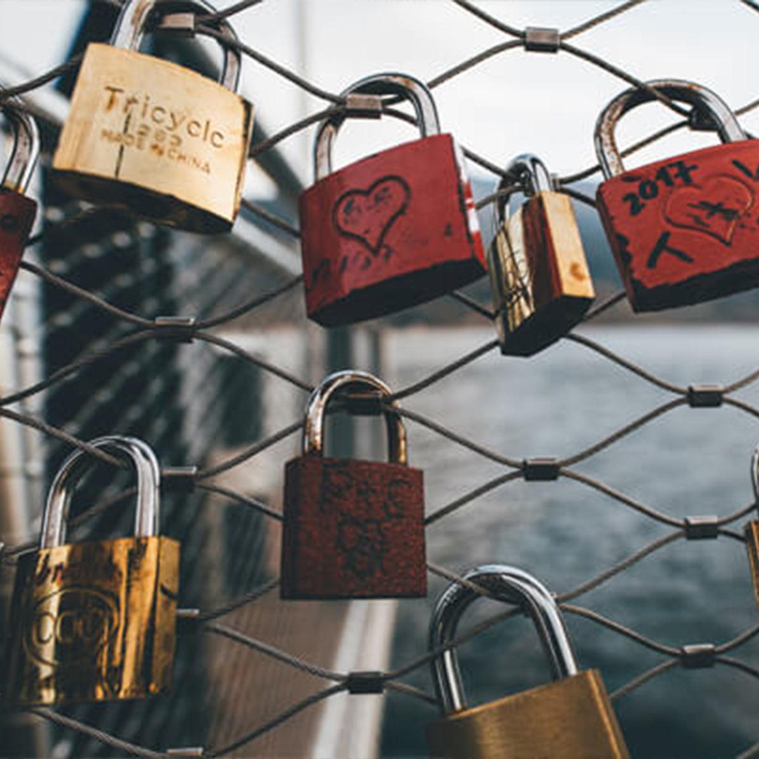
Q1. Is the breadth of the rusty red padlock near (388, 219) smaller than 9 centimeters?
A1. Yes

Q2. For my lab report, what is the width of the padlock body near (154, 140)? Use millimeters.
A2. 41 millimeters

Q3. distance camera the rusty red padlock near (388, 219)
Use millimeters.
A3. 239 millimeters

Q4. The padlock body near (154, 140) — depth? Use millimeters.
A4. 233 millimeters

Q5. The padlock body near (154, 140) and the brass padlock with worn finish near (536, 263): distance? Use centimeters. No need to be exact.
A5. 8 centimeters

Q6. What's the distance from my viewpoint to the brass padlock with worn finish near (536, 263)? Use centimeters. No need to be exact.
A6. 24 centimeters

